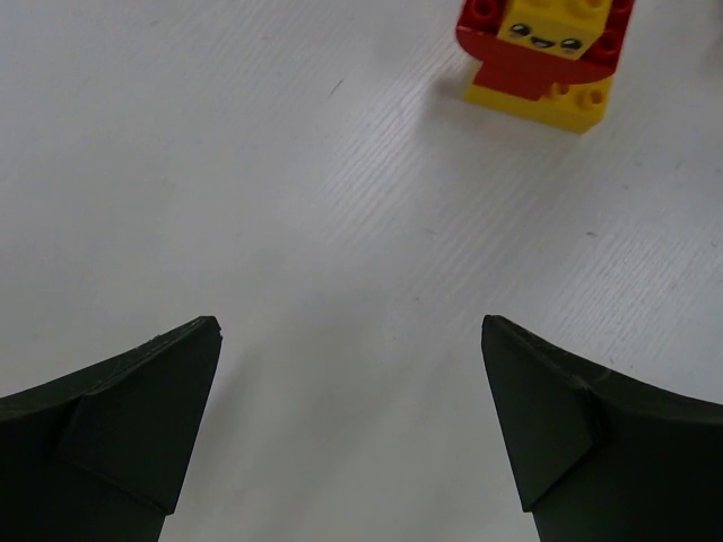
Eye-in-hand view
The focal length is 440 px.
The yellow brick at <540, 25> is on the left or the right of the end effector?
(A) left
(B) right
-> (B)
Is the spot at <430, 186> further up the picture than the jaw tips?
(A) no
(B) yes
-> (B)
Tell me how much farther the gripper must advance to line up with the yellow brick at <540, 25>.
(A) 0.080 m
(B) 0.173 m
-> (A)
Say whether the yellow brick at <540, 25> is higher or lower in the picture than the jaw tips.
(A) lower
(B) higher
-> (B)
